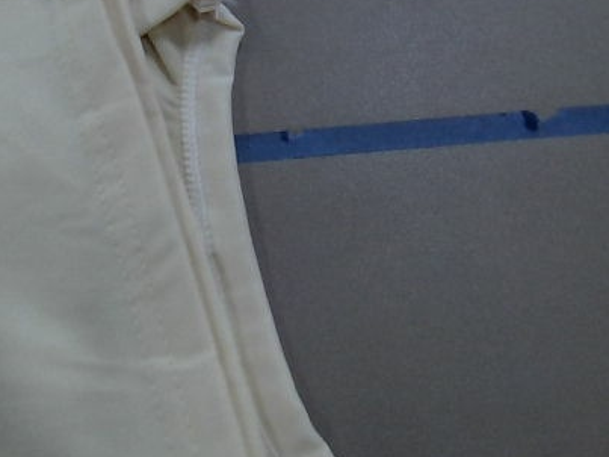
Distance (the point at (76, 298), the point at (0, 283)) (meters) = 0.021
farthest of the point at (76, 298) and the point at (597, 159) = point at (597, 159)
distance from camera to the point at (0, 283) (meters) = 0.184
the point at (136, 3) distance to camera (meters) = 0.225
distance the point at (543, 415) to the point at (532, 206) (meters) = 0.061
